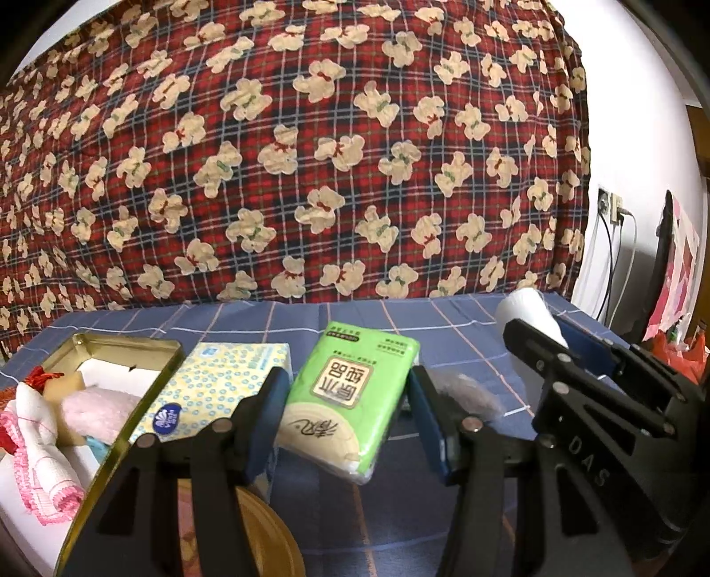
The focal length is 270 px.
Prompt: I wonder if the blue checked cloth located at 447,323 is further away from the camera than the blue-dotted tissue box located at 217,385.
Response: Yes.

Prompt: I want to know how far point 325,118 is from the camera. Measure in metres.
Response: 0.329 m.

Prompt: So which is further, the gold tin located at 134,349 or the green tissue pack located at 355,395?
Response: It would be the gold tin.

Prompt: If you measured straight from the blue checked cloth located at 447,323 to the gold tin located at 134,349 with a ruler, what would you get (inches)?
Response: Straight line: 16.5 in.

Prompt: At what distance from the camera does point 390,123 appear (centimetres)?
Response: Roughly 34.8 cm from the viewpoint.

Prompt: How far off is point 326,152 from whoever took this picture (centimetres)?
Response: It's about 35.3 cm away.

